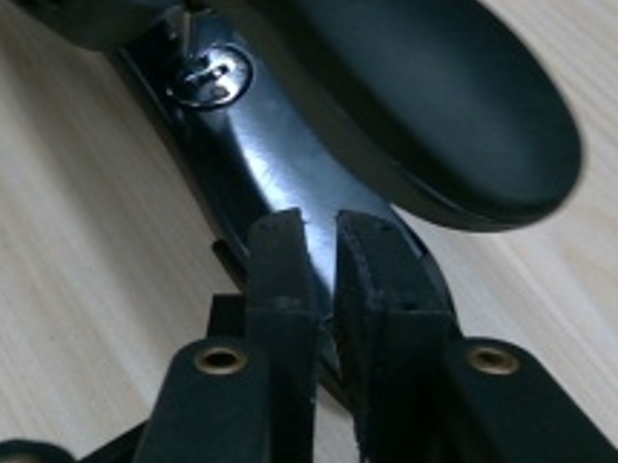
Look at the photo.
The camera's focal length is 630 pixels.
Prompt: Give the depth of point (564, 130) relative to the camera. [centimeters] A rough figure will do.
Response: 10 centimeters.

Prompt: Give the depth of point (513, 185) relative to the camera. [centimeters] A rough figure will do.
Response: 10 centimeters.

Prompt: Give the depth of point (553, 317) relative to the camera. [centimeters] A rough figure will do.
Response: 20 centimeters.

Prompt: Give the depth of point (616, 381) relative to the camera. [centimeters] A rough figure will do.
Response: 19 centimeters.

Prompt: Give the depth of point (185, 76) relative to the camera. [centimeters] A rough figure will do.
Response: 19 centimeters.

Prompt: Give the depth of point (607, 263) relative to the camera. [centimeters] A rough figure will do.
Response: 21 centimeters.

